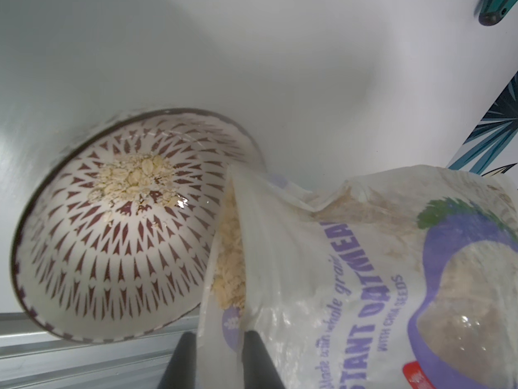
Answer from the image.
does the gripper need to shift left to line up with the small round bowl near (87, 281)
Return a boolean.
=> True
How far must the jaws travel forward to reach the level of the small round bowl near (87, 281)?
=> 41 millimeters.
